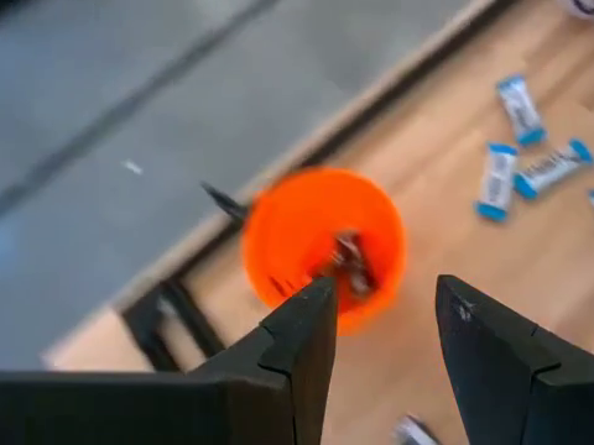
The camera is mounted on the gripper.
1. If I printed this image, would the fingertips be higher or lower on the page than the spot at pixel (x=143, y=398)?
higher
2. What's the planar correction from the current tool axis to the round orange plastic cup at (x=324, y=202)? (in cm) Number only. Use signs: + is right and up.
-4.2, -6.3
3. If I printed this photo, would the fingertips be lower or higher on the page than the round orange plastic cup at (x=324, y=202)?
lower
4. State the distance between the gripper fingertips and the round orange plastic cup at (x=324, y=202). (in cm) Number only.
31.0
